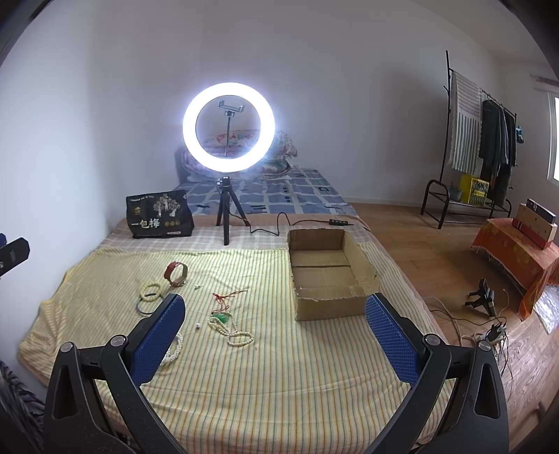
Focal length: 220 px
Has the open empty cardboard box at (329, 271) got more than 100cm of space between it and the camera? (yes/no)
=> No
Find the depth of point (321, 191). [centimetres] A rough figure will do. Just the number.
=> 122
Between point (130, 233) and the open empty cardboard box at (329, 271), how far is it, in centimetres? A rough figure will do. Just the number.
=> 70
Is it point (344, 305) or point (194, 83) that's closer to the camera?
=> point (344, 305)
